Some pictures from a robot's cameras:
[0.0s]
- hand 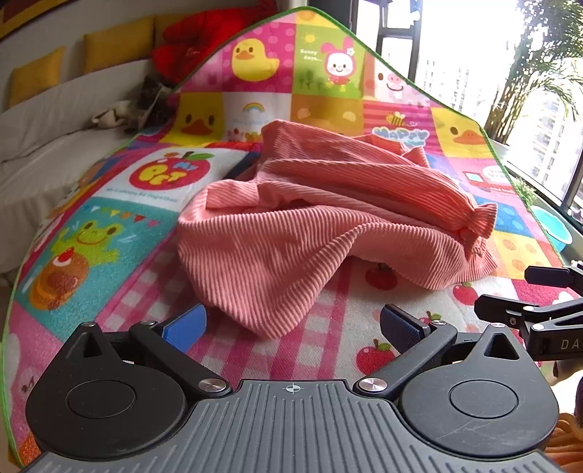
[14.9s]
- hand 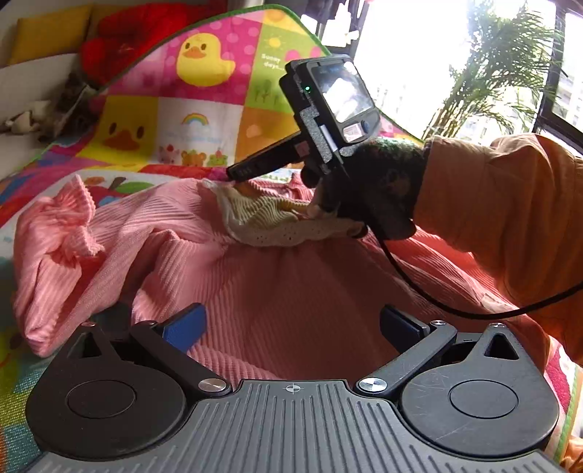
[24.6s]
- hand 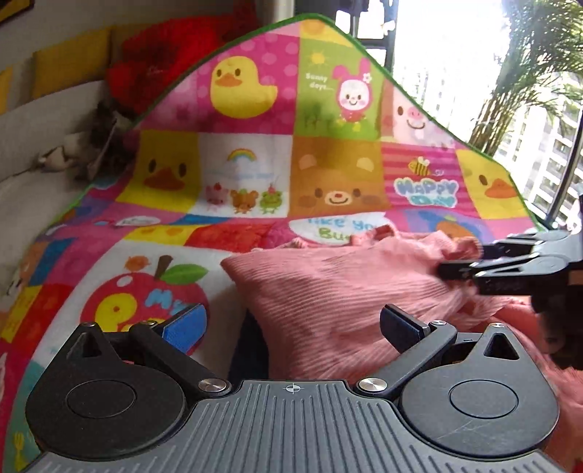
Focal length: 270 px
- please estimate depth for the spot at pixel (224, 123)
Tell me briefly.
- 46.1 centimetres or so.
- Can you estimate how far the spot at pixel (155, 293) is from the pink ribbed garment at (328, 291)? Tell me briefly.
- That's roughly 16.9 centimetres.
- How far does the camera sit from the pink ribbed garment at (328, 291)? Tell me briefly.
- The pink ribbed garment at (328, 291) sits about 18.6 centimetres away.
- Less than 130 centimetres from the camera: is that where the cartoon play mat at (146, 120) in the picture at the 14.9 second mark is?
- yes
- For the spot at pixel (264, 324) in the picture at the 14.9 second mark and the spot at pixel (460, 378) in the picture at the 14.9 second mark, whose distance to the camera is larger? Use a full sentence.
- The farther one is the spot at pixel (264, 324) in the picture at the 14.9 second mark.
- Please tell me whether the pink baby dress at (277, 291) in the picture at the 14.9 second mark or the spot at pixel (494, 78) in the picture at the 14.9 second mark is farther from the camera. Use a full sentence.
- The spot at pixel (494, 78) in the picture at the 14.9 second mark is more distant.
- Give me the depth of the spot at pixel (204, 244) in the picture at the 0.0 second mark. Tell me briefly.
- Looks like 21.5 centimetres.
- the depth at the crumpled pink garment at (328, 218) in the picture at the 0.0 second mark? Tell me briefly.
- 21.4 centimetres.
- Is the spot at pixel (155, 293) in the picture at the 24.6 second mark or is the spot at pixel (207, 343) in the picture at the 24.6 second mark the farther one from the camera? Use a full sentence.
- The spot at pixel (155, 293) in the picture at the 24.6 second mark is deeper.
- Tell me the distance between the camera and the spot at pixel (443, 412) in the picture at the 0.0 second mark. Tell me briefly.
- It's about 4.5 centimetres away.
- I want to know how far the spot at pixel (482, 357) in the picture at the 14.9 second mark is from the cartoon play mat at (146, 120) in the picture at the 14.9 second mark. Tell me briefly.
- About 65.9 centimetres apart.
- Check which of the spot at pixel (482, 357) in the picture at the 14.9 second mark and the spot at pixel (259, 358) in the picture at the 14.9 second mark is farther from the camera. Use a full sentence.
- The spot at pixel (259, 358) in the picture at the 14.9 second mark is the more distant one.
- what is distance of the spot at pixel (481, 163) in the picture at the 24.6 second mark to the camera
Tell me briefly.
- About 51.1 centimetres from the camera.
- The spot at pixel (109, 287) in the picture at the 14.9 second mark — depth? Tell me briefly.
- The depth is 13.3 centimetres.
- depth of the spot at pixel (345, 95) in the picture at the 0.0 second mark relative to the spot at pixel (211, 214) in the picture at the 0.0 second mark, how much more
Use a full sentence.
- The spot at pixel (345, 95) in the picture at the 0.0 second mark is 37.6 centimetres farther back.
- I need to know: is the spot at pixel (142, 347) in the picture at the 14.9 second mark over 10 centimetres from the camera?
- no
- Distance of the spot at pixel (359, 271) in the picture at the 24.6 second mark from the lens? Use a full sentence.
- The spot at pixel (359, 271) in the picture at the 24.6 second mark sits about 21.3 centimetres away.
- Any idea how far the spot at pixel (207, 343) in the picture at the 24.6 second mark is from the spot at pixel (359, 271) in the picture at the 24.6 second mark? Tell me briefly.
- Straight line: 13.8 centimetres.
